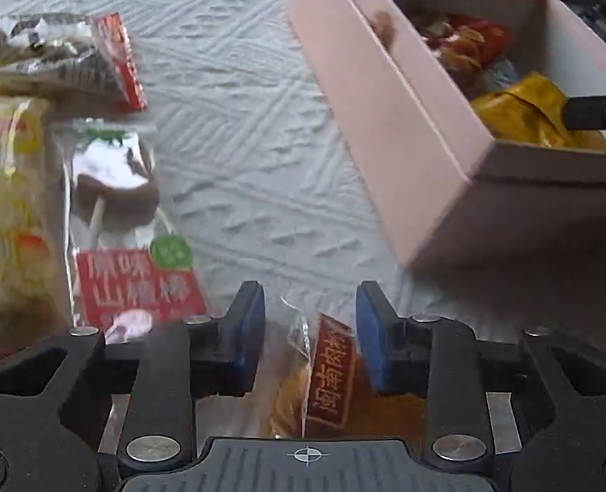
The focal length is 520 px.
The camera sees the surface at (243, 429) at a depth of 0.148 m.
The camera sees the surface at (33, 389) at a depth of 0.078 m.
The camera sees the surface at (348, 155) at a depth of 0.239 m.
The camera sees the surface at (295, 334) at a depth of 0.174 m.
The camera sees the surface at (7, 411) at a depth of 0.066 m.
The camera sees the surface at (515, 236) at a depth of 0.212 m.
